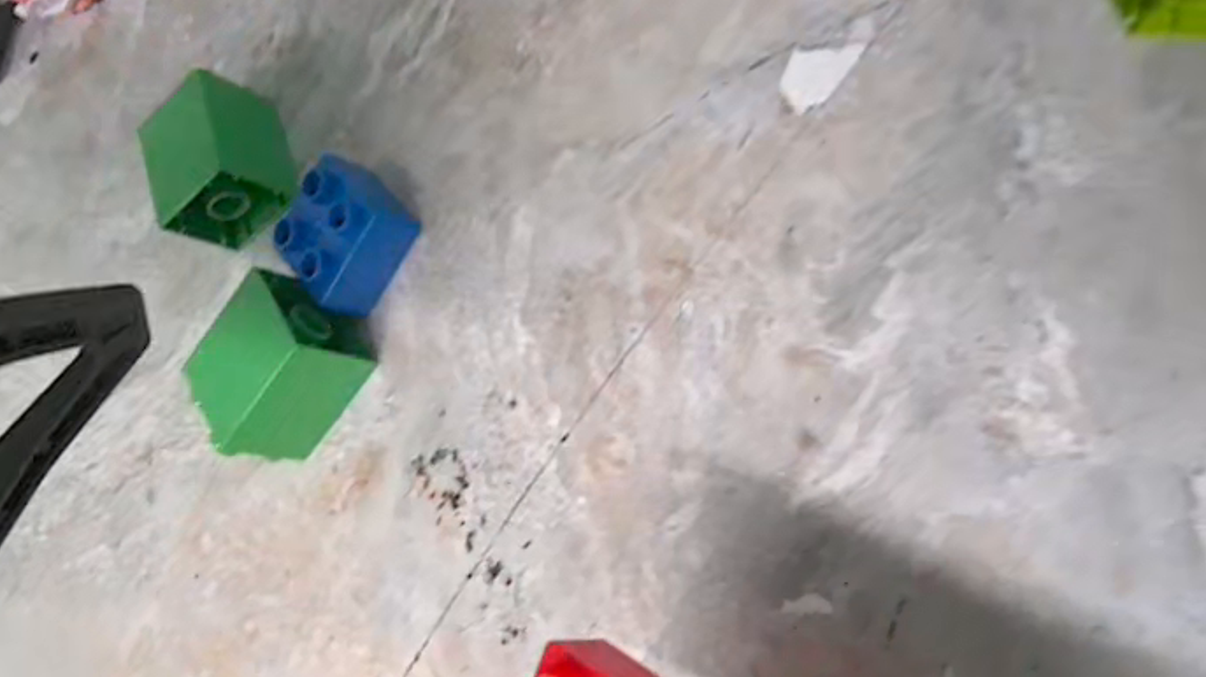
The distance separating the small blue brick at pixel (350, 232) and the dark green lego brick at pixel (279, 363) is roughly 4.0 cm.
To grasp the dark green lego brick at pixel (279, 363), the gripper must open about 4.3 cm.
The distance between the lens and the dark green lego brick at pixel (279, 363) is 32.3 cm.
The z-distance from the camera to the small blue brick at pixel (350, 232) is 33.5 cm.
